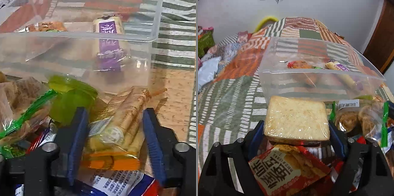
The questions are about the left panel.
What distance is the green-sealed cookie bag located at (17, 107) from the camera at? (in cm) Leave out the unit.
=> 13.2
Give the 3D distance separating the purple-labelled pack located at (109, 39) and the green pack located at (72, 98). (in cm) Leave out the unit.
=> 5.9
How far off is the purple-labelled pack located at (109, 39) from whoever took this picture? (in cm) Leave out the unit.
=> 13.0
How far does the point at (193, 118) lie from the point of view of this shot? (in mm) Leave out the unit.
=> 151
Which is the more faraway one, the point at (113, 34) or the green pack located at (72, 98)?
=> green pack located at (72, 98)
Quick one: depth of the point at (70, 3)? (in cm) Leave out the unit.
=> 28.7
